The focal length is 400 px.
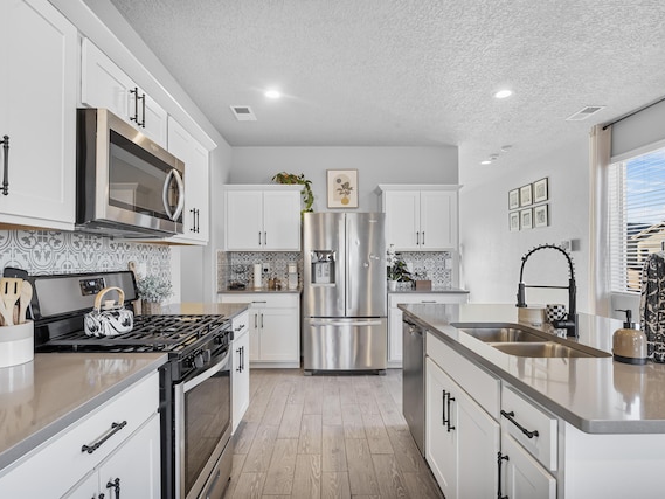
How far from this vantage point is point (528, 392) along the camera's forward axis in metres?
1.10

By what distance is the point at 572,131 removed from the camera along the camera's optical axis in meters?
4.59

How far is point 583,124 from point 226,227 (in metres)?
4.05

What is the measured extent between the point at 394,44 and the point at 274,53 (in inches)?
32.0

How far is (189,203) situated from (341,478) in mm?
1955

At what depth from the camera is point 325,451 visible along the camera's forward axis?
2601 millimetres

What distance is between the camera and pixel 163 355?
4.59 ft

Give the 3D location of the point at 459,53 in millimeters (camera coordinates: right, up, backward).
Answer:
(876, 1353, -2798)

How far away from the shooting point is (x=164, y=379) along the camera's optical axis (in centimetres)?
139

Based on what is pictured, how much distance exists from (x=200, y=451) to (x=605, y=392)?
4.86ft

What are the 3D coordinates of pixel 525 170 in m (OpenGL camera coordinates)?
(2.95, 1.22, -6.26)

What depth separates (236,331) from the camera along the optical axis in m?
2.62

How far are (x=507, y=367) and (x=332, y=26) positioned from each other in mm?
2170

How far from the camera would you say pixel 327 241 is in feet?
14.1

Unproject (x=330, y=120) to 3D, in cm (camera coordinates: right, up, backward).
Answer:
(-3, 132, -413)

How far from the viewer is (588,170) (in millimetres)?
4776

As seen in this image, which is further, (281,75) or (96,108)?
(281,75)

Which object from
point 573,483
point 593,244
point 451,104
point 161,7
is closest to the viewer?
point 573,483

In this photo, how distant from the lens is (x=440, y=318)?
232 centimetres

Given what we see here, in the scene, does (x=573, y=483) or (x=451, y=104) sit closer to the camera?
(x=573, y=483)

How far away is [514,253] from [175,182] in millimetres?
5902

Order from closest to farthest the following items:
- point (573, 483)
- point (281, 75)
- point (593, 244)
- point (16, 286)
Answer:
point (573, 483) < point (16, 286) < point (281, 75) < point (593, 244)

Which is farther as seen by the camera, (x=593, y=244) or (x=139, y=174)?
(x=593, y=244)
